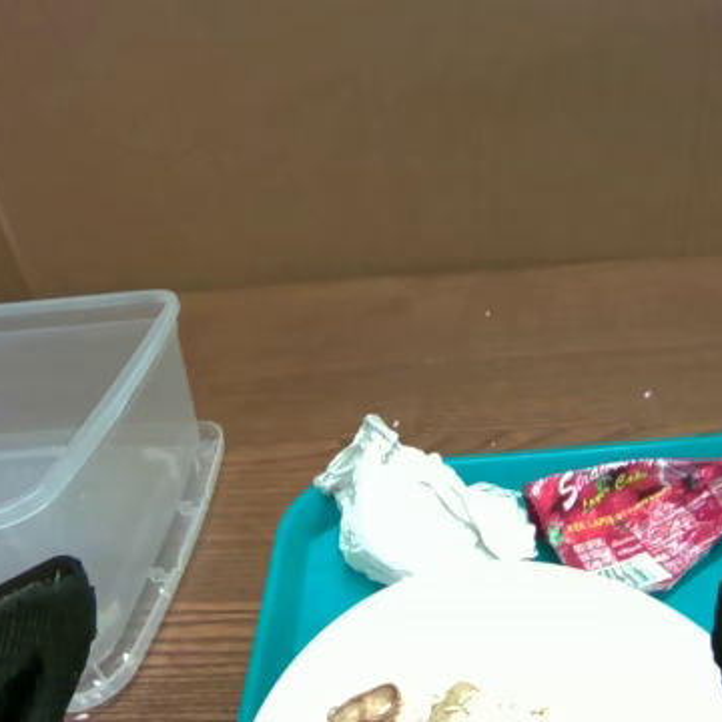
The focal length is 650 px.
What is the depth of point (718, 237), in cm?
58.6
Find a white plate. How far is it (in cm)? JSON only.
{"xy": [532, 630], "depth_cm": 25.6}
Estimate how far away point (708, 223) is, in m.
0.58
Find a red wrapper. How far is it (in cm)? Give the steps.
Pixel: (634, 518)
Edge pixels: (662, 460), (688, 569)
Apparent size = √((688 − 662)² + (569 − 460)²) = 112 px
Actual size ≈ 5.1 cm
Distance = focal length × actual size ÷ apparent size = 650 × 5.1 ÷ 112 = 29.6 cm
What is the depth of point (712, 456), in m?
0.34
